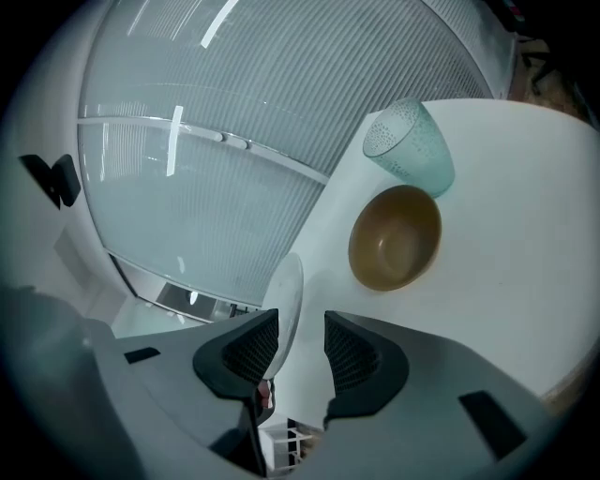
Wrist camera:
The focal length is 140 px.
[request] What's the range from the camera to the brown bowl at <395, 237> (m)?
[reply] About 0.177m.
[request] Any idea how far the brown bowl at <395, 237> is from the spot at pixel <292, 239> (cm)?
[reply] About 60.9cm.
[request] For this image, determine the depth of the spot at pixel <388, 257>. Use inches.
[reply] About 7.0in.
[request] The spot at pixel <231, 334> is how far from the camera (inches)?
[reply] About 2.4in.
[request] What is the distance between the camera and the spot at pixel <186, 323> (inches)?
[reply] About 56.2in.
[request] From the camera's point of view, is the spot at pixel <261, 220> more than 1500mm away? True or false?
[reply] False.
